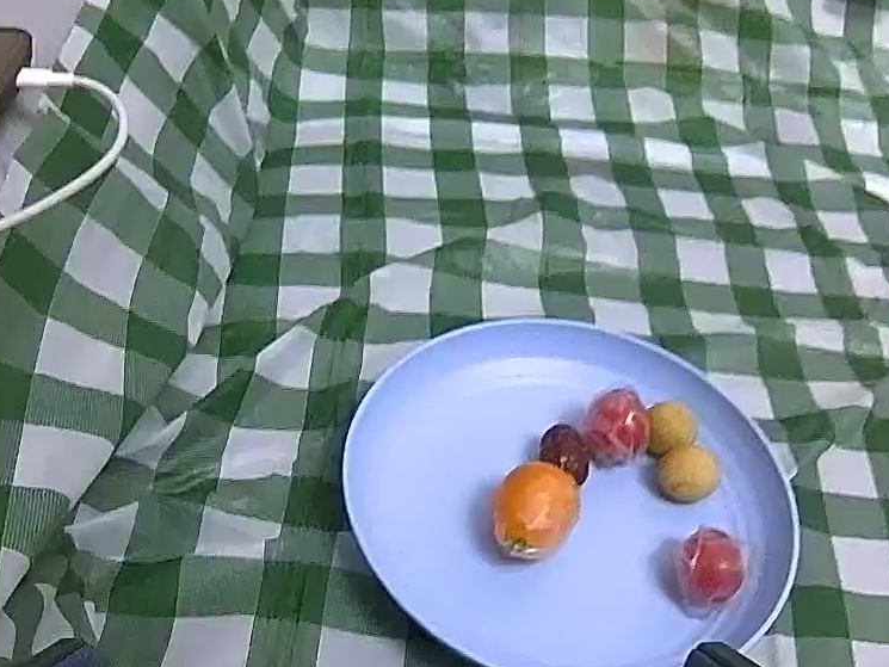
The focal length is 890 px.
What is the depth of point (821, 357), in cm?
46.5
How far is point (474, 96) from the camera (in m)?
0.614
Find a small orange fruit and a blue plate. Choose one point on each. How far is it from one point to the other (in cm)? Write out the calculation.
Small orange fruit: at (533, 506), depth ≈ 34.9 cm
Blue plate: at (587, 619), depth ≈ 34.6 cm
Offset in the image plane ≈ 5.1 cm
Depth offset = 34.9 - 34.6 = 0.3 cm
Distance = sqrt(offset in the image plane^2 + depth offset^2) = sqrt(5.1^2 + 0.3^2) = 5.1 cm
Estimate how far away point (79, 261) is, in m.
0.336
